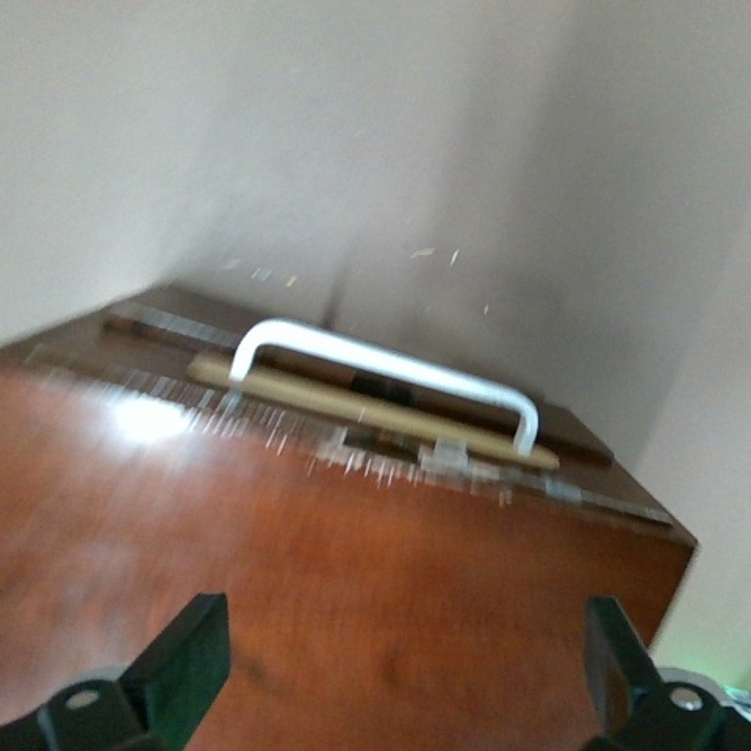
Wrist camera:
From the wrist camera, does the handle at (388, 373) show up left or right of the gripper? Left.
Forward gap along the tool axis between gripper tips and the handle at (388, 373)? Roughly 161 millimeters.
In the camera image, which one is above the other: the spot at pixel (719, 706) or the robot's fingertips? The robot's fingertips.
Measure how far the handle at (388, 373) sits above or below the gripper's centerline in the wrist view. 53 millimeters up.
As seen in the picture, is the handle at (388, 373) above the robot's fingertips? Yes.
